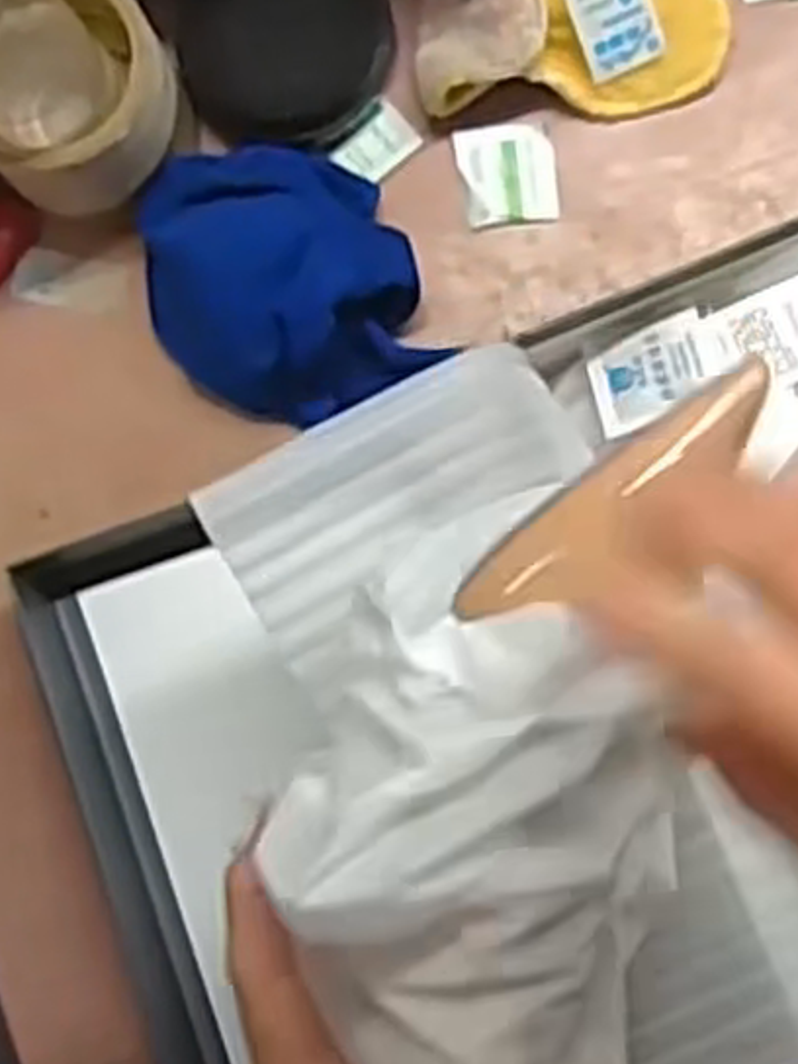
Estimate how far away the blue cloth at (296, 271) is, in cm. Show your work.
Edges: (176, 155), (312, 427)
Physical size ≈ 13.0 cm
Size in pixels = sqrt((312 - 176)^2 + (427 - 155)^2) = 304 px
Focal length ≈ 1430 px
Distance from the camera = focal length * physical size / size in pixels = 1430 * 13.0 / 304 = 61.2 cm
